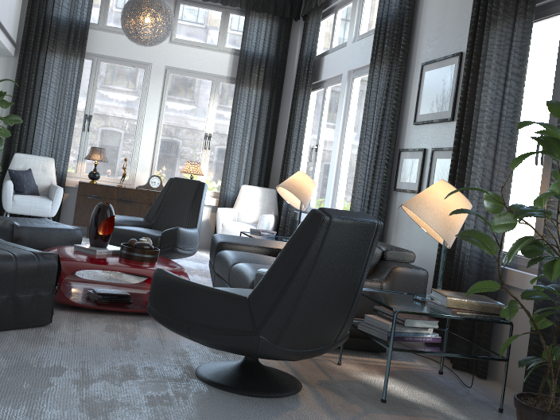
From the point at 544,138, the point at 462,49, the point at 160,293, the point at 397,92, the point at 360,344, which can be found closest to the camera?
the point at 544,138

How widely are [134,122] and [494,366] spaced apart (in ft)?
17.8

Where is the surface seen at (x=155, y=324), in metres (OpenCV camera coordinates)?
(-0.70, 0.64, 3.96)

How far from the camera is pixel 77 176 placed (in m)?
8.03

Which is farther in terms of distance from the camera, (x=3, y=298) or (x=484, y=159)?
(x=484, y=159)

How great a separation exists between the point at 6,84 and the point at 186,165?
87.8 inches

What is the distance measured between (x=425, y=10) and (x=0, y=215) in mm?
5130

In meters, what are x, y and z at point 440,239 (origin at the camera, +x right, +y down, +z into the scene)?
(0.83, 0.15, 3.71)

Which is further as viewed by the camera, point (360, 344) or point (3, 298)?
point (360, 344)

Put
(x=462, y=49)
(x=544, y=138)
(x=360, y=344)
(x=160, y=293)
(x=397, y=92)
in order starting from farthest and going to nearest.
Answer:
1. (x=397, y=92)
2. (x=462, y=49)
3. (x=360, y=344)
4. (x=160, y=293)
5. (x=544, y=138)

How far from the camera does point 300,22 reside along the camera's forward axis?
8.57 metres

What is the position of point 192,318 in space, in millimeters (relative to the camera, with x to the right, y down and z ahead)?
(-357, 439, 2881)

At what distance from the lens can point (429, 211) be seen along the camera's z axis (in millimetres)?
3475

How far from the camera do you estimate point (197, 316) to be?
2.87m

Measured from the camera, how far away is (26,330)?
3.45m

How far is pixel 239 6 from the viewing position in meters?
8.19

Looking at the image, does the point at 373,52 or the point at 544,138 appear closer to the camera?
the point at 544,138

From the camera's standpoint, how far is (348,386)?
335cm

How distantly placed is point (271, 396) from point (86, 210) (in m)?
5.15

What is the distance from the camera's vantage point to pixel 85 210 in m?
7.61

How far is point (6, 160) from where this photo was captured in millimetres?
7729

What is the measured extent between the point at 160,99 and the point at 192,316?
5706 mm

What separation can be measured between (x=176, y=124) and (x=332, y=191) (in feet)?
7.77
